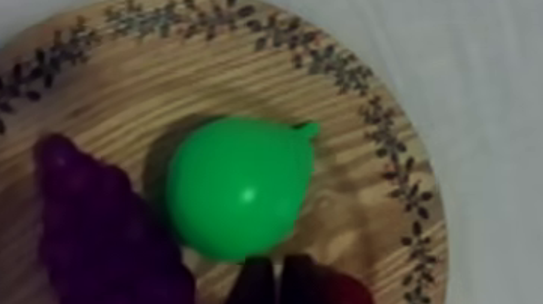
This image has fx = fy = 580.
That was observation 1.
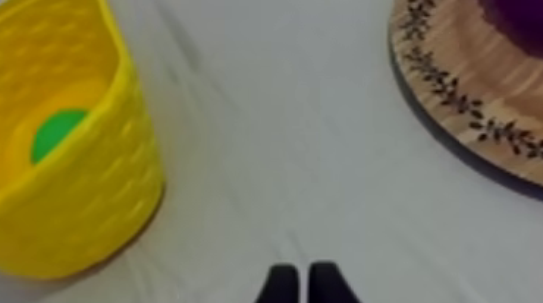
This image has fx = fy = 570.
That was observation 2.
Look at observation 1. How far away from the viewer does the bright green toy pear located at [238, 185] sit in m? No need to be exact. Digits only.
0.27

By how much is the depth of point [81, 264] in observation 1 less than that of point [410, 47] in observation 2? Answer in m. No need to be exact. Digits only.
0.15

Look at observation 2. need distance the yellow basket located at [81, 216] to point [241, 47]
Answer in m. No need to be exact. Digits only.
0.22

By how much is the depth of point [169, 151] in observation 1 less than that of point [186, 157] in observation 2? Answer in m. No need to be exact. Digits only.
0.12

